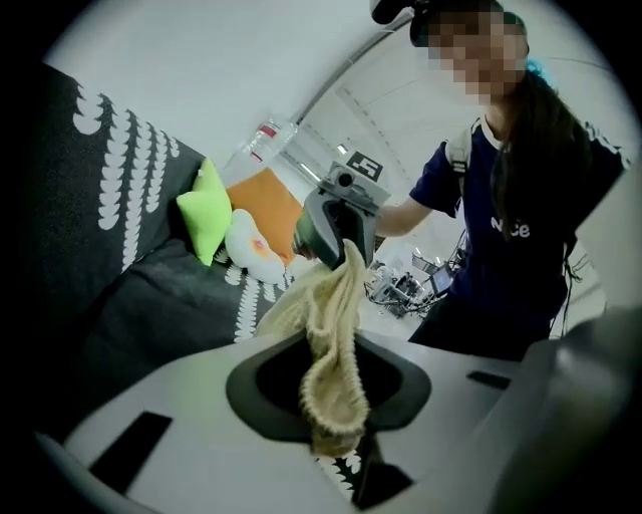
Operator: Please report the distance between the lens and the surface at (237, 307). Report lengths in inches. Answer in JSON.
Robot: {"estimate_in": 13.2}
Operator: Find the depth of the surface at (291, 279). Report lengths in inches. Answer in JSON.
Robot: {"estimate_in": 30.2}
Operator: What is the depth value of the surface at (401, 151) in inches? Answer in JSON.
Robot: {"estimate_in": 90.6}
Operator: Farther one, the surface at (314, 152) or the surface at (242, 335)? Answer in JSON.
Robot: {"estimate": "surface at (314, 152)"}
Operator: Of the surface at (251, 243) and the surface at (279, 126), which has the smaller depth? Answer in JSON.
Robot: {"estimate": "surface at (251, 243)"}
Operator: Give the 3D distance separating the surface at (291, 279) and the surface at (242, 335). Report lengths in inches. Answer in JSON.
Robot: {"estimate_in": 19.4}
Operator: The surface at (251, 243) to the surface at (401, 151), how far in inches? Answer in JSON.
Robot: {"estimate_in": 123.0}
